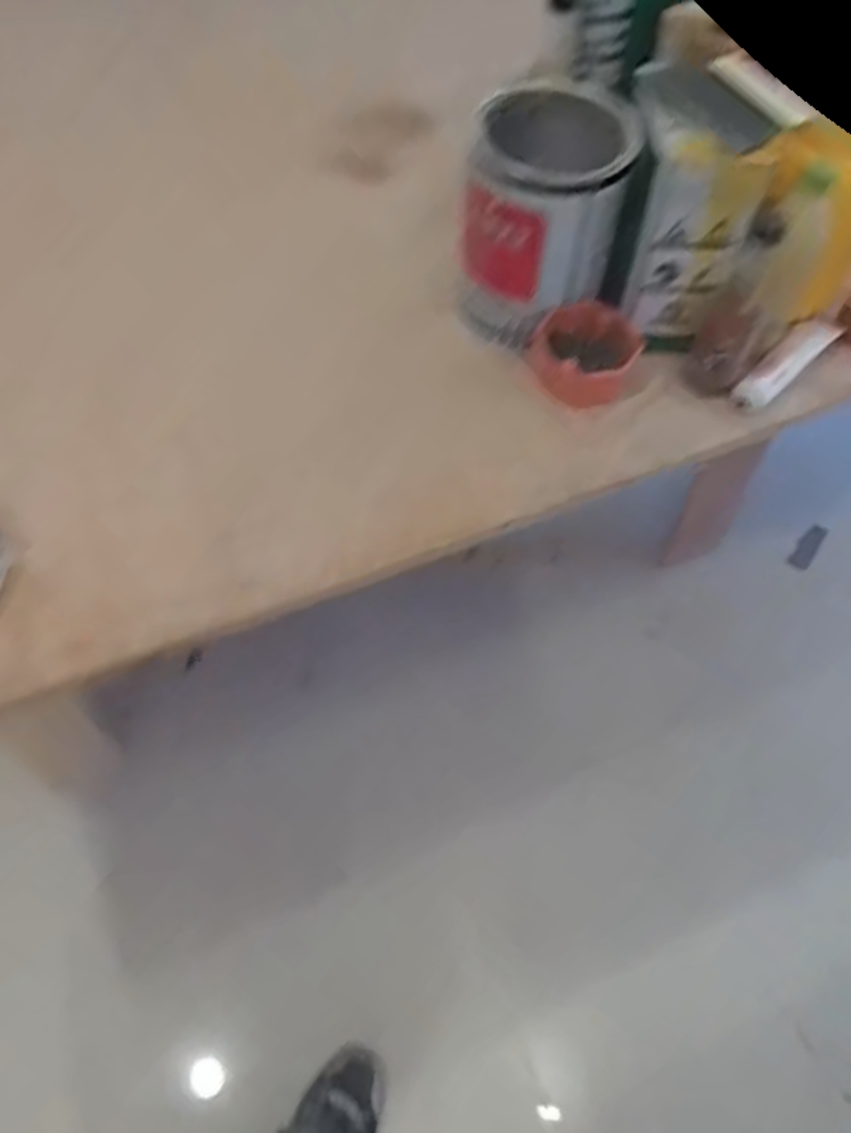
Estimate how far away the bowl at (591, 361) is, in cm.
90.6
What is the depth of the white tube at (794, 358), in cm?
93.3
